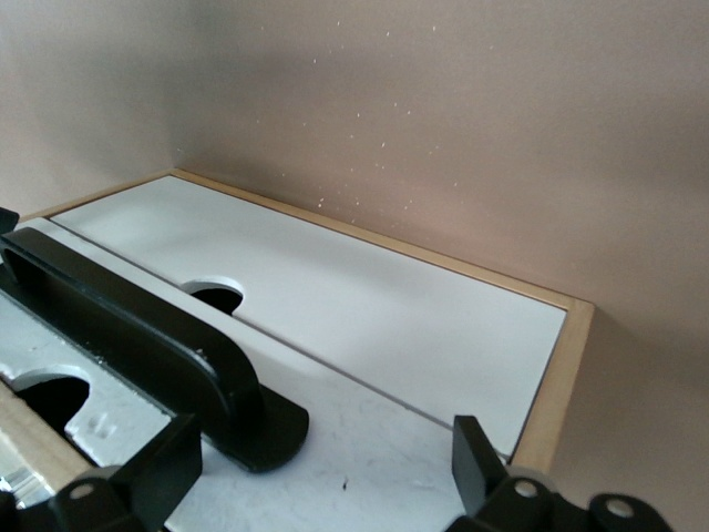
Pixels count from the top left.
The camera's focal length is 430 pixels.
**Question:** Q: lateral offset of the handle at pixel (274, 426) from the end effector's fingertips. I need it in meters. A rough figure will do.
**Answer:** 0.02 m to the left, more or less.

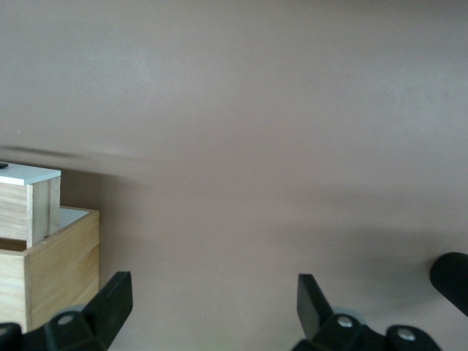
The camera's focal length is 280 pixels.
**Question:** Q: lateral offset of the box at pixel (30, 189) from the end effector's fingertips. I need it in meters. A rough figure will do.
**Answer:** 0.28 m to the left, more or less.

